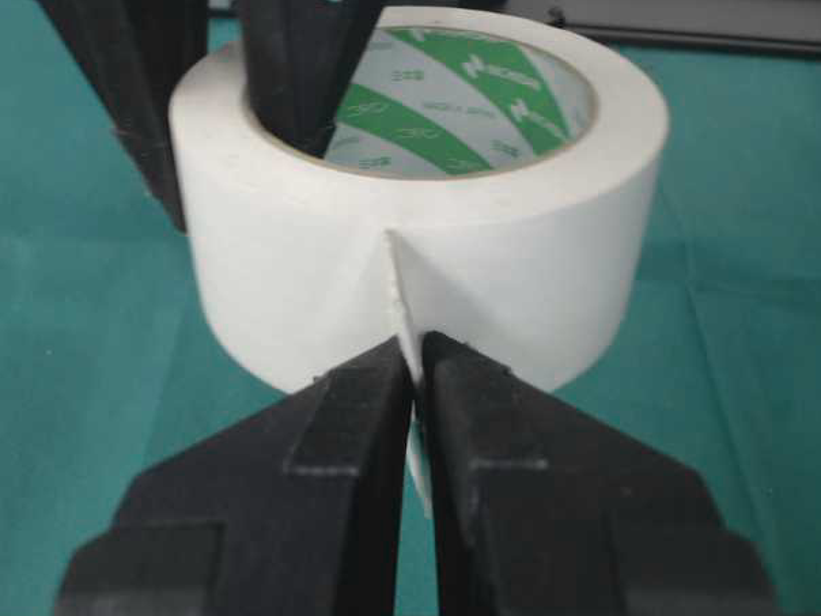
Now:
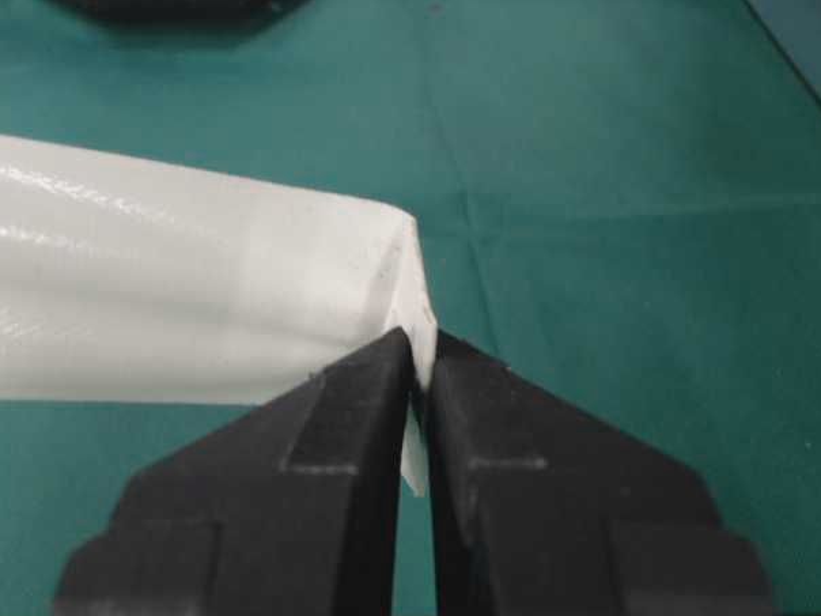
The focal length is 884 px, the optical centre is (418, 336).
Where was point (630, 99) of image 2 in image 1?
out of view
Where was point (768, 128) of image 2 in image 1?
out of view
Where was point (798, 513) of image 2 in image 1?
out of view
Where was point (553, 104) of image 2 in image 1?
[764, 169]
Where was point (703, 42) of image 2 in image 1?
out of view
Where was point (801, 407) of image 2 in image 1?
out of view
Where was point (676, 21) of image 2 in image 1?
out of view
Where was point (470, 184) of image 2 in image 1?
[688, 237]
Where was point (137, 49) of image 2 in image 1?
hidden
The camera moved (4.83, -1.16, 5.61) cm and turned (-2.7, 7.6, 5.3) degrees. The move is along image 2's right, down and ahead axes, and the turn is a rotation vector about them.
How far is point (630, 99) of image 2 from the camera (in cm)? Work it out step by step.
Same point in image 1: out of view, so can't triangulate
Depth ≈ 48.5 cm
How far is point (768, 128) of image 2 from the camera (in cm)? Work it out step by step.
Same point in image 1: out of view, so can't triangulate
Depth ≈ 47.6 cm
